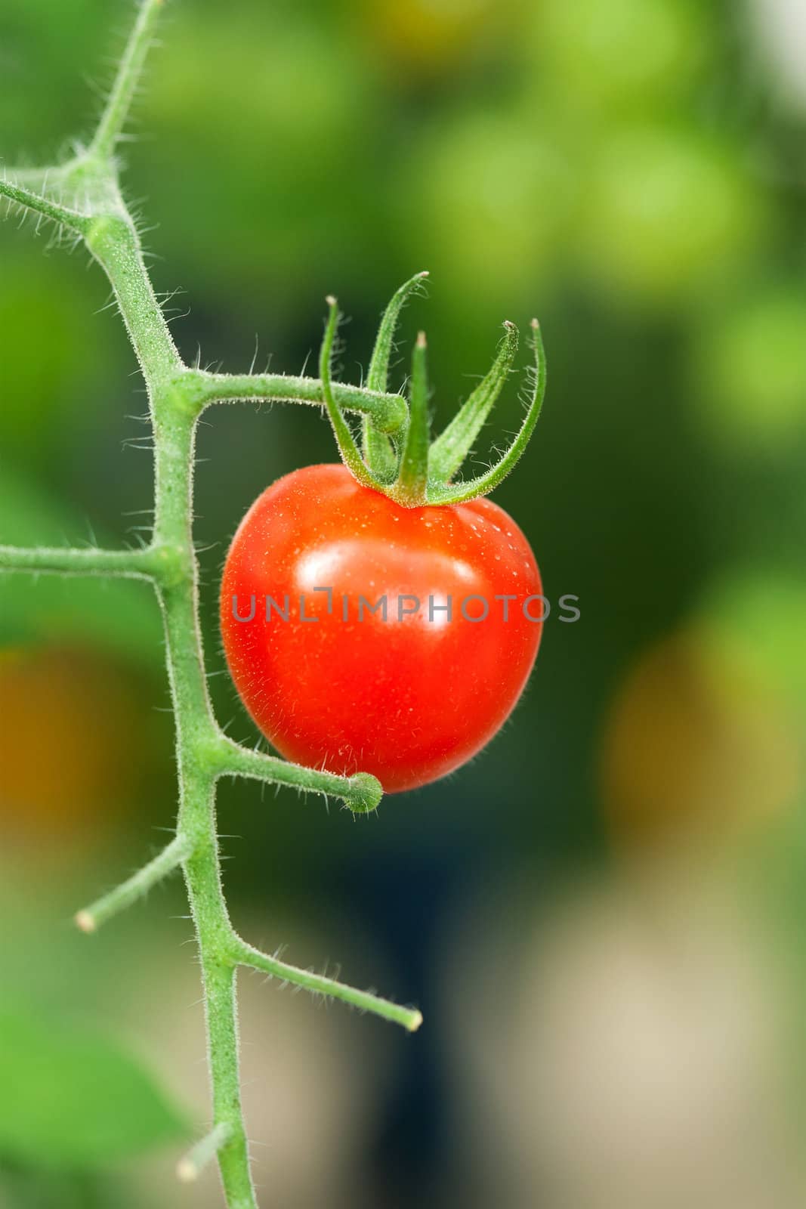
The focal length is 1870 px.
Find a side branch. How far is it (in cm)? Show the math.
Position in the image: (304, 392)
Edge pixels: (193, 375), (406, 409)
Size in the image = √((406 − 193)² + (409 − 375)²) = 216 px
Physical size ≈ 1.7 cm
Depth = focal length × physical size / size in the image = 1870 × 1.7 / 216 = 14.7 cm
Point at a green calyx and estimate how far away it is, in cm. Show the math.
Position in the image: (411, 440)
Edge pixels: (326, 409), (532, 428)
Size in the image = √((532 − 326)² + (428 − 409)²) = 207 px
Physical size ≈ 1.8 cm
Depth = focal length × physical size / size in the image = 1870 × 1.8 / 207 = 16.3 cm
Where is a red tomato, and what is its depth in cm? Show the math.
Position in the image: (364, 654)
Edge pixels: (229, 555), (521, 691)
Size in the image = √((521 − 229)² + (691 − 555)²) = 322 px
Physical size ≈ 2.9 cm
Depth = focal length × physical size / size in the image = 1870 × 2.9 / 322 = 16.8 cm
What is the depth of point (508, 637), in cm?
17.1
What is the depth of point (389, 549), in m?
0.17
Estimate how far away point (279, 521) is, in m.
0.17
